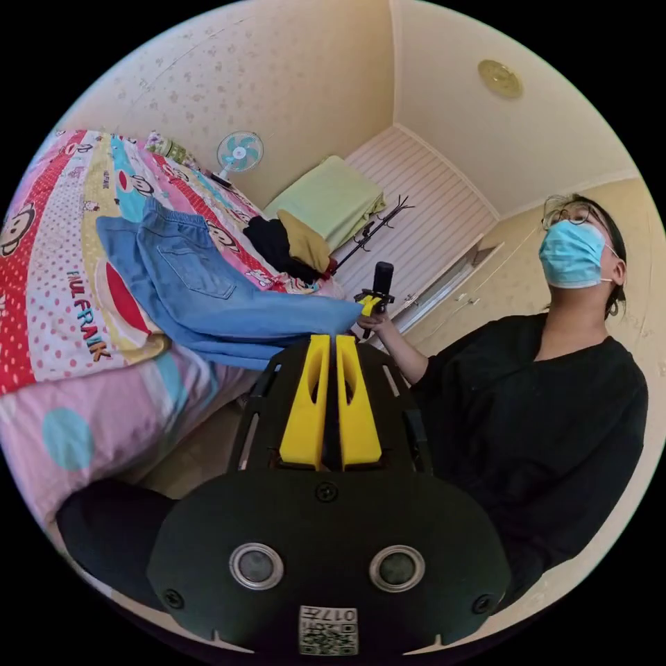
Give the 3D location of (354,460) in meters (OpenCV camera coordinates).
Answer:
(0.006, 0.042, 0.060)

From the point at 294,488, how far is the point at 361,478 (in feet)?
0.065

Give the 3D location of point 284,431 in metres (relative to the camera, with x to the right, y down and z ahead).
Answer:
(-0.019, 0.035, 0.068)

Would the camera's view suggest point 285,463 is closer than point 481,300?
Yes

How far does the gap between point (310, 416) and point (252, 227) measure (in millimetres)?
1019

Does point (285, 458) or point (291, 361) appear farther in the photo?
point (291, 361)

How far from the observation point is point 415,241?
2.210m

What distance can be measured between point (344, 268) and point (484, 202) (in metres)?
2.283

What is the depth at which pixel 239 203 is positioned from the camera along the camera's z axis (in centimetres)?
110.2

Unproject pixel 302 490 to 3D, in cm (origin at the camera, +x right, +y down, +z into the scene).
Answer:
(-1.0, 4.3, 4.6)

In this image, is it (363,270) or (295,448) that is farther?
(363,270)

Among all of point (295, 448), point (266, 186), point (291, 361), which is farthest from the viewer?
point (266, 186)

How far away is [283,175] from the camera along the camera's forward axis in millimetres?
1739

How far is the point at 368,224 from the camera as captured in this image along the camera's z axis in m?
2.207

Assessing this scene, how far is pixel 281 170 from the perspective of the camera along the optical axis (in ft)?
5.415

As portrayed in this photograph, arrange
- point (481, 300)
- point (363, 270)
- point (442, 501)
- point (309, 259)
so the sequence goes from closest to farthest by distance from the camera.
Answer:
point (442, 501)
point (309, 259)
point (481, 300)
point (363, 270)

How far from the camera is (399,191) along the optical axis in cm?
206.3

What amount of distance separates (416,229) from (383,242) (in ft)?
1.560

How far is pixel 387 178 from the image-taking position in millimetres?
2041

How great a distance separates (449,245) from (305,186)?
1949 mm

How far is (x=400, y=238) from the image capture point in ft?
7.350

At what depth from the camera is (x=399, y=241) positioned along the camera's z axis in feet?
7.396

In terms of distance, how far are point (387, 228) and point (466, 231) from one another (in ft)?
3.563
